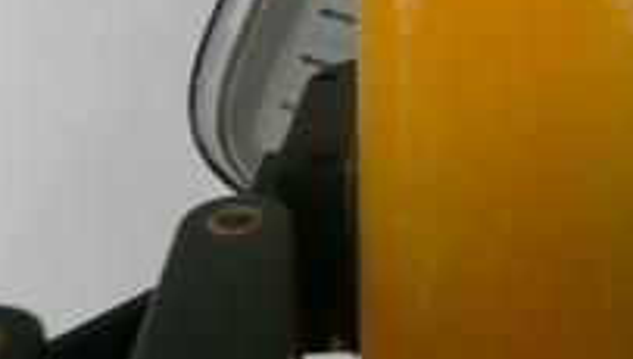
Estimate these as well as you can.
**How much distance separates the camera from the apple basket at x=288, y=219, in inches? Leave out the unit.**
not in this picture

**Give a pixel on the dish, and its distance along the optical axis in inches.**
x=266, y=42, 8.3 inches

